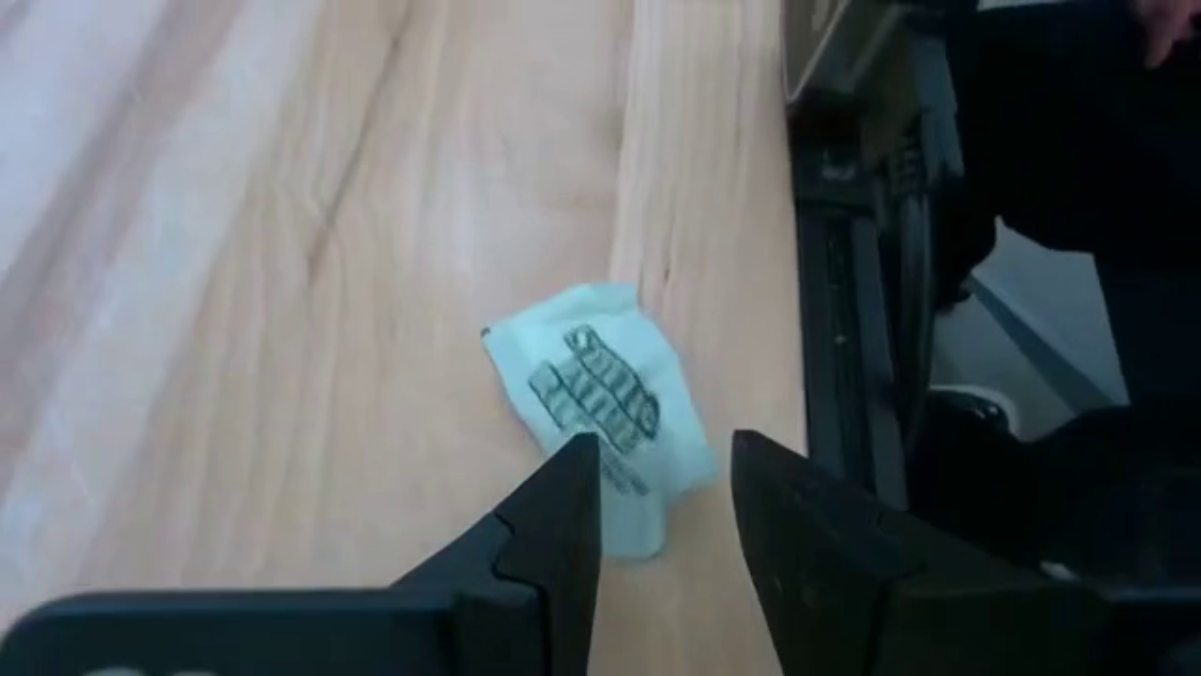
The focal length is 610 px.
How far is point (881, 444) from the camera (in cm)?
12.0
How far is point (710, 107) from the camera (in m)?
0.159
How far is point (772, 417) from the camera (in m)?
0.124
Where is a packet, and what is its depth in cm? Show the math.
Location: (610, 417)
Endpoints: (543, 300), (671, 501)
Apparent size = sqrt((671 - 543)^2 + (501 - 300)^2) = 238 px
Actual size ≈ 4.8 cm
Depth = focal length * actual size / apparent size = 610 * 4.8 / 238 = 12.3 cm
